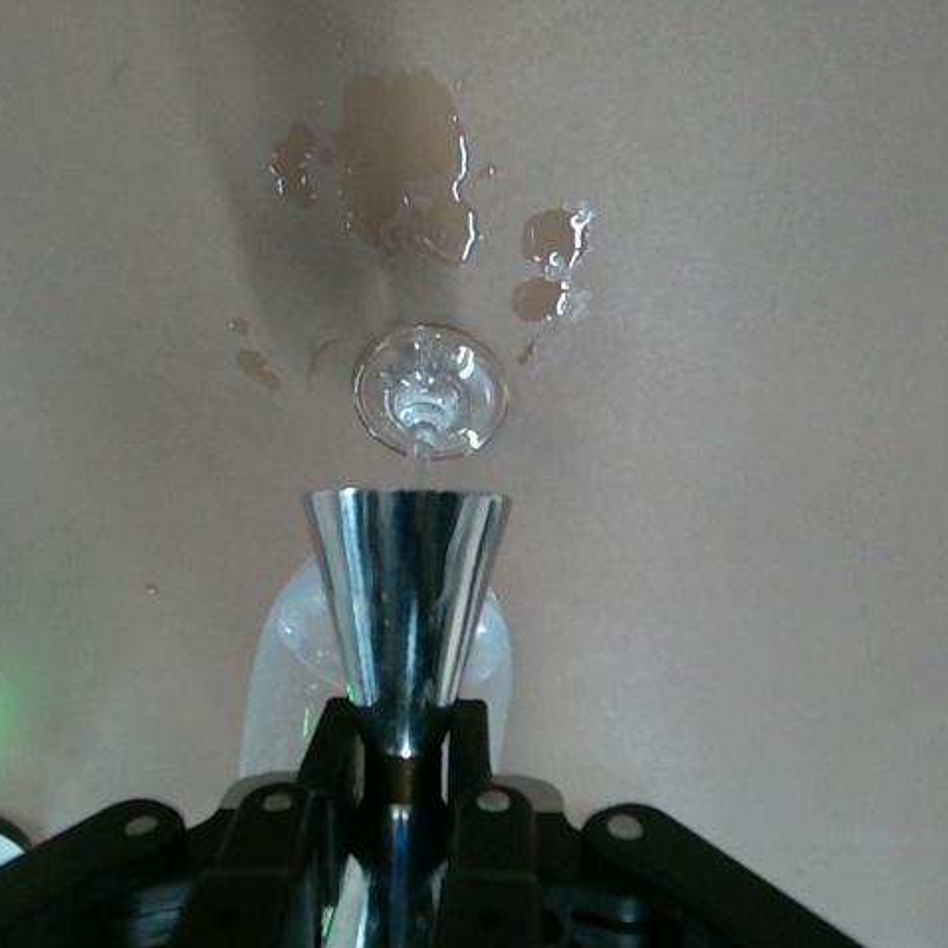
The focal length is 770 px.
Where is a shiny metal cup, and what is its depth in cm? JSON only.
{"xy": [403, 554], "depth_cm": 13.3}
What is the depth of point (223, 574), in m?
0.434
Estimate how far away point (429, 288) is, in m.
0.306
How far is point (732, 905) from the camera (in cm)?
9.3
